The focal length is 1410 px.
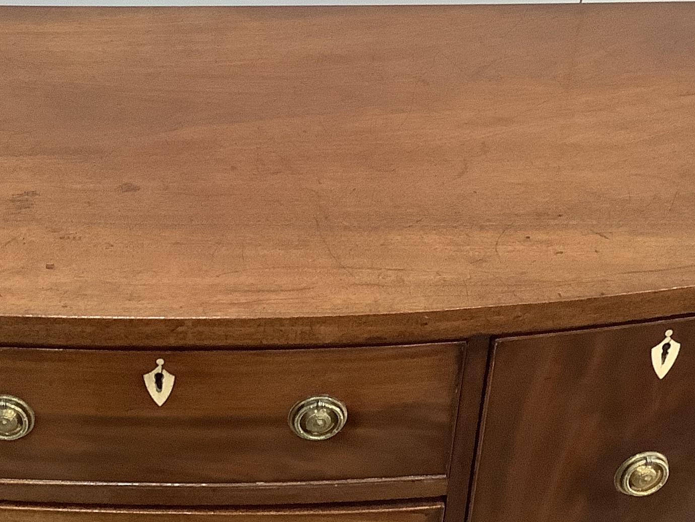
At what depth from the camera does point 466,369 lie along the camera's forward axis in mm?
1065

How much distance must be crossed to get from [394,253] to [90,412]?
0.26 metres

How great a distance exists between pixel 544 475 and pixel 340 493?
0.16 meters

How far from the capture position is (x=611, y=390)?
3.62 feet

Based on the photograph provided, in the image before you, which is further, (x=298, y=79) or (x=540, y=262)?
(x=298, y=79)

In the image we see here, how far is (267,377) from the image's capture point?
1040 millimetres

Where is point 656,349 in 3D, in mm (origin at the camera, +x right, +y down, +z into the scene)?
(229, 67, 1091)

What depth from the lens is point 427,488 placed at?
113 centimetres

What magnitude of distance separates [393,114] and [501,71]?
137mm

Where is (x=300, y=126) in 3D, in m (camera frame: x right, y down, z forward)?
(-0.04, -0.12, 1.22)

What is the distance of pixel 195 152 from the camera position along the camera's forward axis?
46.2 inches

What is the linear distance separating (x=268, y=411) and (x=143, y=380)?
0.10 meters

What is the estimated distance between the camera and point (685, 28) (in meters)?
1.42

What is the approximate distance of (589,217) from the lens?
1.12 meters

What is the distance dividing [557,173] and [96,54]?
444 millimetres

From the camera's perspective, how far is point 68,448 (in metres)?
1.07

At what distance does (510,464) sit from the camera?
1124 mm

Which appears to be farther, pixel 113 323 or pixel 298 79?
pixel 298 79

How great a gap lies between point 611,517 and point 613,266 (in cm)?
24

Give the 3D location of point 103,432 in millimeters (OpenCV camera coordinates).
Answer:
(-186, 131, 1060)
